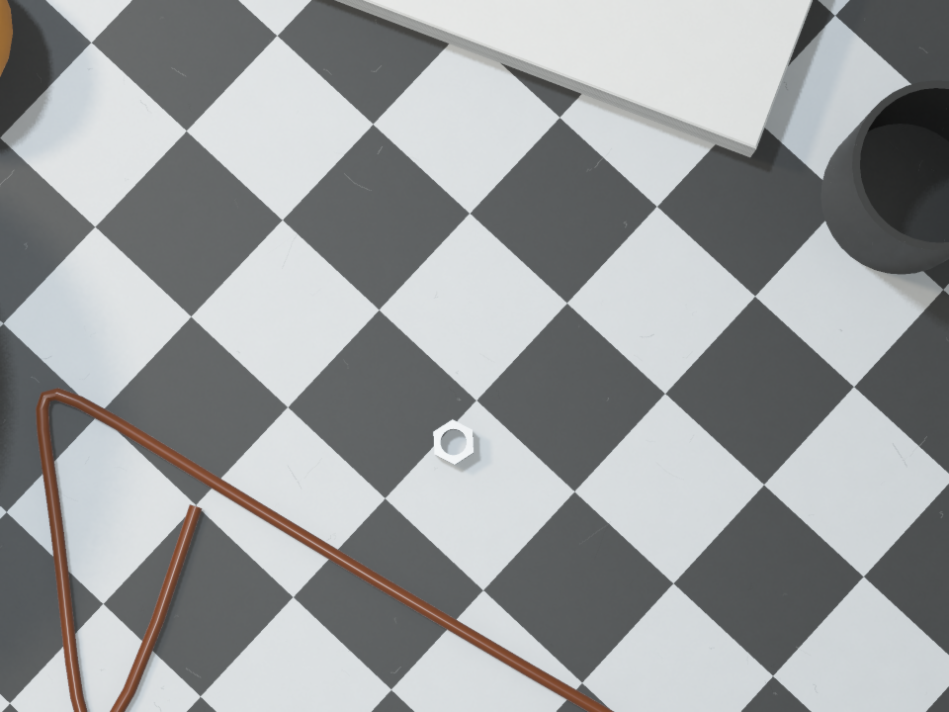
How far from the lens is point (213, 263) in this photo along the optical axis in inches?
34.75

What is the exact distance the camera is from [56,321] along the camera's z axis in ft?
2.890

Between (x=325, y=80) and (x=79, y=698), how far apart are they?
0.276 meters

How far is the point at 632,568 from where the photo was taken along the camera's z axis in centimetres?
87.1

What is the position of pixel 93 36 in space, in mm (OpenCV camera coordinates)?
(-161, -135, 891)

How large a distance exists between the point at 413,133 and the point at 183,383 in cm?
14.2

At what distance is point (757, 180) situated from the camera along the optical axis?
2.902 feet

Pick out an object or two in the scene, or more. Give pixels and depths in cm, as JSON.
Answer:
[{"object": "nut", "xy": [447, 428], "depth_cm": 86.8}]

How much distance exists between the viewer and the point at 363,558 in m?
0.872

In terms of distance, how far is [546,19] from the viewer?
0.869 metres

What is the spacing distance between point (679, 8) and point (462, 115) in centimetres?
10.1

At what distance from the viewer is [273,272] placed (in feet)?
2.894

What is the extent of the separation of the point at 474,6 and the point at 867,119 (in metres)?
0.171

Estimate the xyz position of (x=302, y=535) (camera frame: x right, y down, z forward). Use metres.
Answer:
(-0.071, 0.074, 0.868)

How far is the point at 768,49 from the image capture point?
86.7 cm
